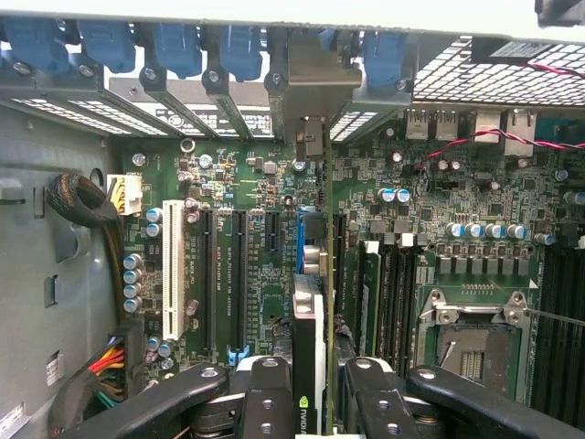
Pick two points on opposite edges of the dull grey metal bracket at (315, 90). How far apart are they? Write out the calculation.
True span ≈ 2.2 cm
Endpoints: (287, 87), (351, 95)
Span in pixels = √((351 − 287)² + (95 − 87)²) = 64 px
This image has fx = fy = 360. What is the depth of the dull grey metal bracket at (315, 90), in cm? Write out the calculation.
Depth = focal length × true span ÷ span in pixels = 360 × 2.2 ÷ 64 = 12.4 cm
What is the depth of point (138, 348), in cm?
22.3
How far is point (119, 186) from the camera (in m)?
0.202
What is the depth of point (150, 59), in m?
0.113
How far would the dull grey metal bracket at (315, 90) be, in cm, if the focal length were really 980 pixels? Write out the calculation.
Depth = focal length × true span ÷ span in pixels = 980 × 2.2 ÷ 64 = 33.7 cm
